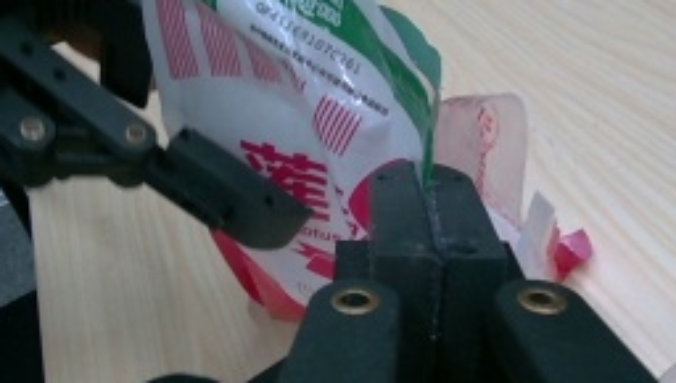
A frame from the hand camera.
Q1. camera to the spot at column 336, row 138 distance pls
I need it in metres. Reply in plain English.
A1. 0.110m or so.

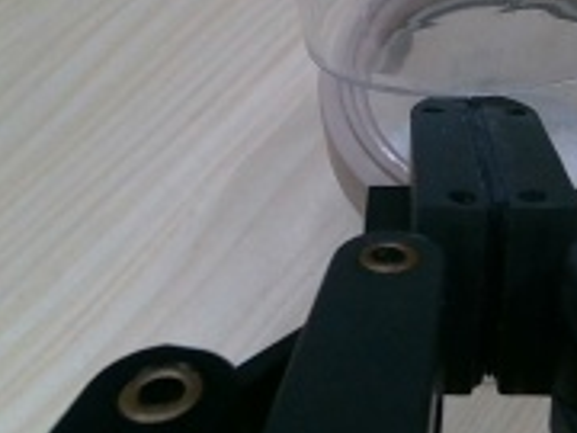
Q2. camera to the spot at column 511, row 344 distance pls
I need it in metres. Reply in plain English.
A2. 0.083m or so.

